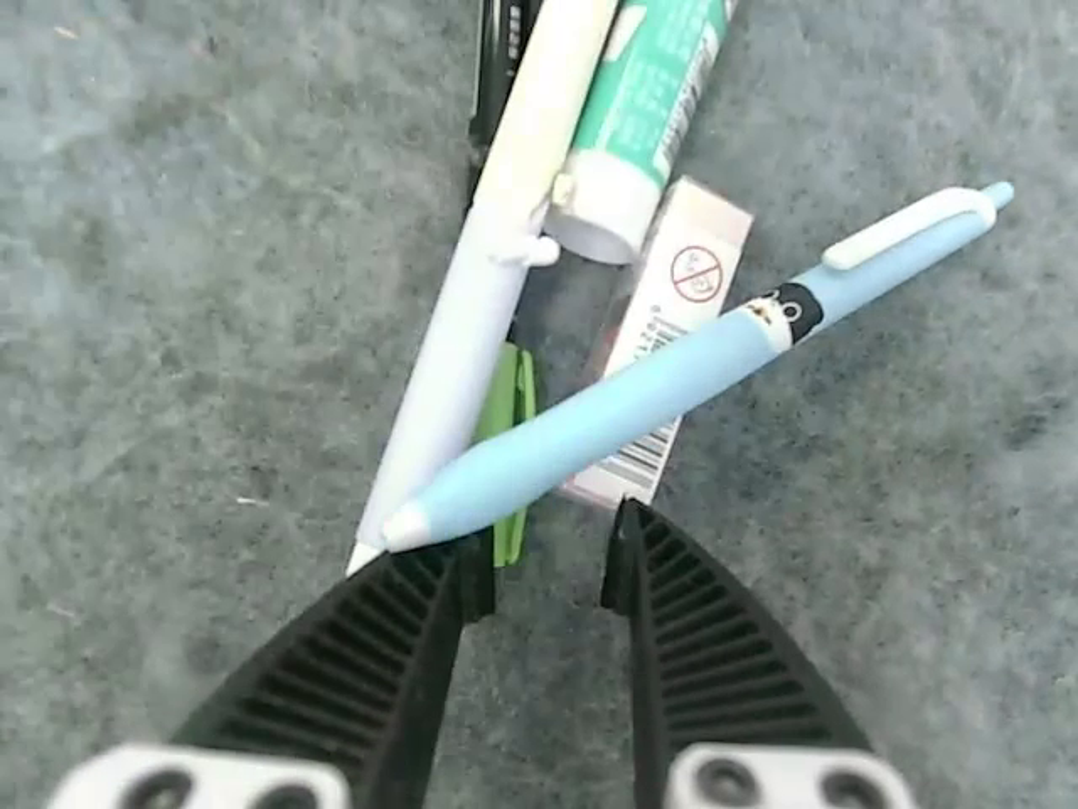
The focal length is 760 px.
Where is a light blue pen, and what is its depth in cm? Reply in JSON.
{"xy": [676, 381], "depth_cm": 11.8}
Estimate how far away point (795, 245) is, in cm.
14.9
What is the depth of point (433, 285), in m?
0.136
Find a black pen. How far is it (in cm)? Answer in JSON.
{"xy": [502, 53], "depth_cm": 13.0}
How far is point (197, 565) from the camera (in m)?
0.127
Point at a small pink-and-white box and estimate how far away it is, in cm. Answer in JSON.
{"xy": [672, 331], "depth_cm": 12.7}
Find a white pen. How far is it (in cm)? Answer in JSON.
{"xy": [489, 268], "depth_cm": 11.7}
